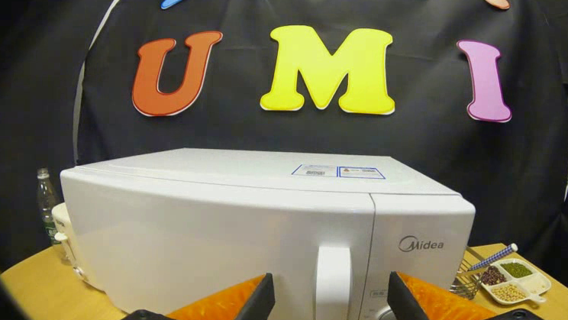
- Camera distance of pixel (197, 38) in cm?
- Approximately 63.1 centimeters.
- How far away from the viewer does pixel (500, 139) sit in cm?
- 48.2 centimeters, roughly.
- depth from camera for pixel (288, 143)
Measure in cm.
- The camera is 61.8 centimeters from pixel (288, 143).
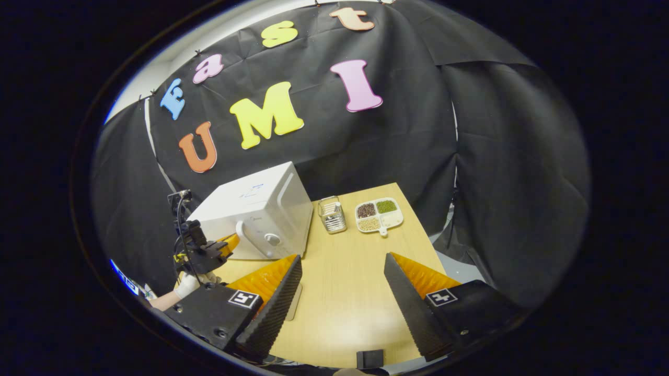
- Camera distance of pixel (367, 121) in cm?
- Approximately 68.7 centimeters.
- How far away from the viewer does pixel (421, 152) sit in cm?
- 75.1 centimeters, roughly.
- depth from camera for pixel (403, 157)
Measure in cm.
- The camera is 77.7 centimeters from pixel (403, 157).
